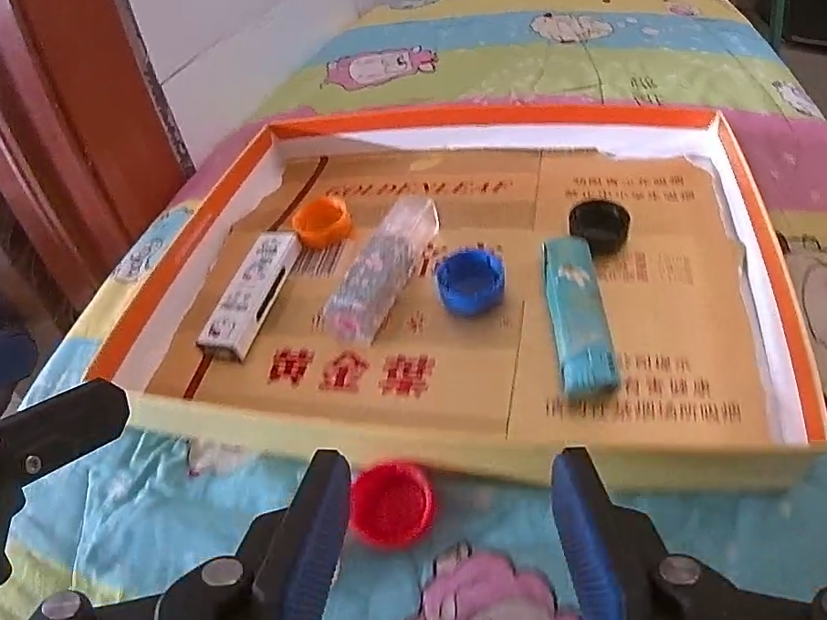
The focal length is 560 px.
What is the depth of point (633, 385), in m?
0.21
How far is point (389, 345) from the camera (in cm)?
24.5
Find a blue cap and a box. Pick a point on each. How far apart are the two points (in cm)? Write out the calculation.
Blue cap: at (468, 279), depth ≈ 25.7 cm
Box: at (245, 304), depth ≈ 25.9 cm
Offset in the image plane ≈ 10.9 cm
Depth offset = 25.9 - 25.7 = 0.2 cm
Distance = √(offset in the image plane² + depth offset²) = √(10.9² + 0.2²) = 10.9 cm
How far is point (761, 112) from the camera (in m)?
0.36
